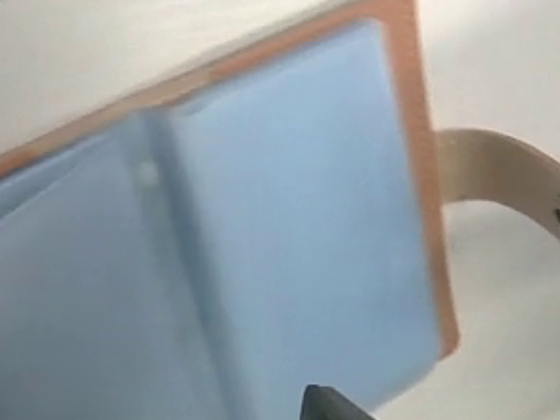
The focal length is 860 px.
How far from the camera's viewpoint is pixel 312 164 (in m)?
0.203

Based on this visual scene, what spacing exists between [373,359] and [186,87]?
8.9 cm

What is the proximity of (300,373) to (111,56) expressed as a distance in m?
0.091

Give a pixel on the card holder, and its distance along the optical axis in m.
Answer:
[206, 255], 0.191 m

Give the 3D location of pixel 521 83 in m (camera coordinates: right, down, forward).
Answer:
(0.067, -0.035, 0.258)

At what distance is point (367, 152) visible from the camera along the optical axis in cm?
21.5

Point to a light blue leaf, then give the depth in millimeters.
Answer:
[87, 393], 178 millimeters

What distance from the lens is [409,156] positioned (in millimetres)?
229

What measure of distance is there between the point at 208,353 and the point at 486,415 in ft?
0.413

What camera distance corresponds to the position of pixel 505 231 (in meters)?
0.269

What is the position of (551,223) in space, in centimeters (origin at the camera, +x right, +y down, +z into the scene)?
(6.6, 0.4, 22.3)

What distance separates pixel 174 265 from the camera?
0.617ft

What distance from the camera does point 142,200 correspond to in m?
0.180

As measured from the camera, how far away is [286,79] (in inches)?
7.73

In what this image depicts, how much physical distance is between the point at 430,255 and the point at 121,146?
101mm

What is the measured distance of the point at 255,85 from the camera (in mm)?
192

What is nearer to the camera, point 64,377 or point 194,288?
point 64,377

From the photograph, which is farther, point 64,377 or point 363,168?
point 363,168

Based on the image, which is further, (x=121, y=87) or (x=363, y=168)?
(x=363, y=168)
